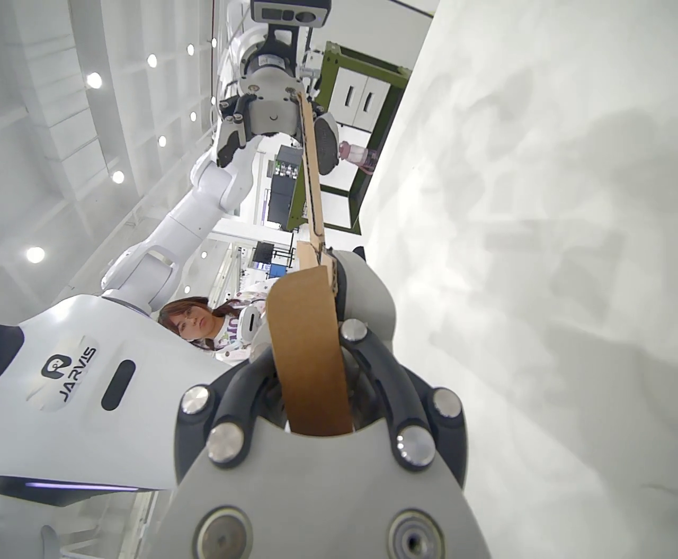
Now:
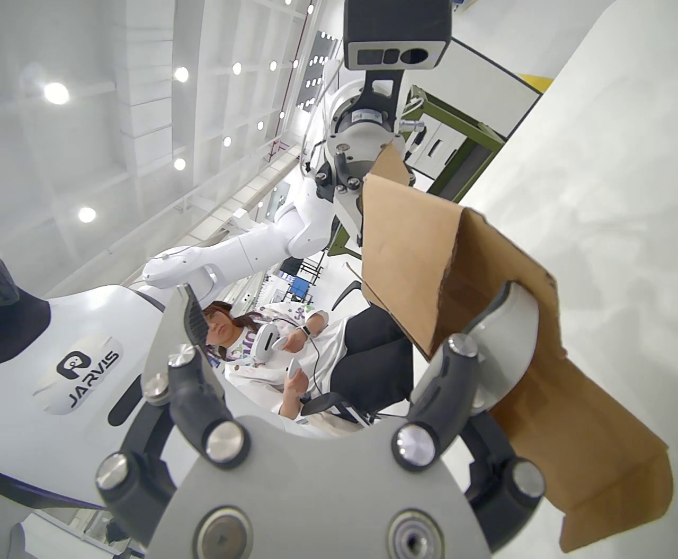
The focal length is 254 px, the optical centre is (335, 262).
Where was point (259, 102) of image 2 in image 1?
[186, 92]
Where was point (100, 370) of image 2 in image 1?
[82, 365]
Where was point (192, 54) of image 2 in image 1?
[100, 56]
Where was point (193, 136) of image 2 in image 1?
[123, 144]
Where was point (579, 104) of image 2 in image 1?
[456, 26]
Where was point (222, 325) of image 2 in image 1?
[202, 318]
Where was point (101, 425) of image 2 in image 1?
[96, 412]
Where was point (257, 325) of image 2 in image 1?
[237, 310]
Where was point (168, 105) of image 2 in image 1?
[88, 117]
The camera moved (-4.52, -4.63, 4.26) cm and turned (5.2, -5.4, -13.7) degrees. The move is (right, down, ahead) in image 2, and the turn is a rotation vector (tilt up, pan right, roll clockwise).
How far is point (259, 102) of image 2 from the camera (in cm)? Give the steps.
Match in image 1: (186, 92)
Lens distortion: too large to triangulate
Estimated depth ~ 558.7 cm
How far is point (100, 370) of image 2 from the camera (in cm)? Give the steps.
Match in image 1: (82, 365)
Lens distortion: too large to triangulate
Estimated depth ~ 28.5 cm
